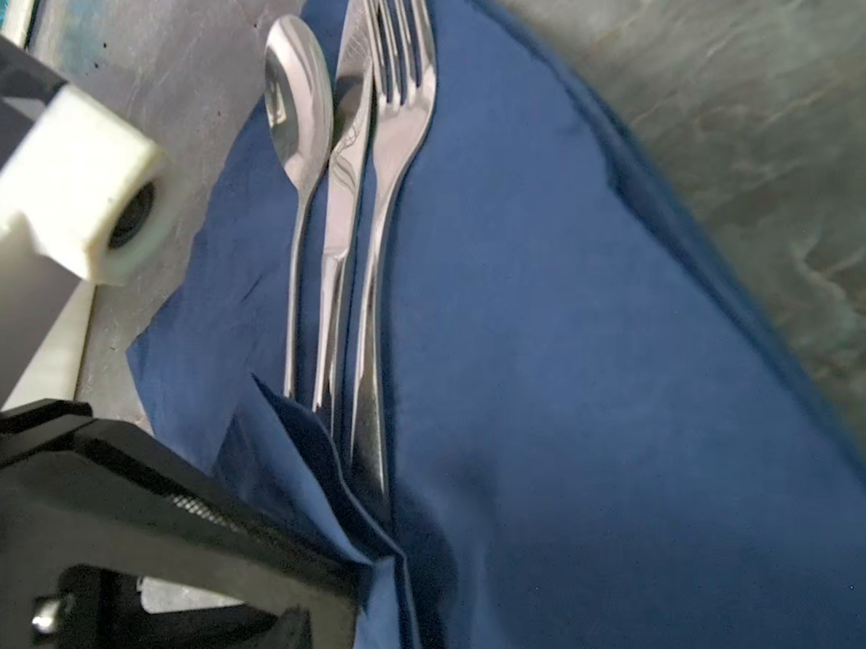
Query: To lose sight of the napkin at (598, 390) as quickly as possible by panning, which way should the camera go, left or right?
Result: Left.
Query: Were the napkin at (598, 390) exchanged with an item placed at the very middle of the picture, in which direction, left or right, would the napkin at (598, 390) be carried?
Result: Left.
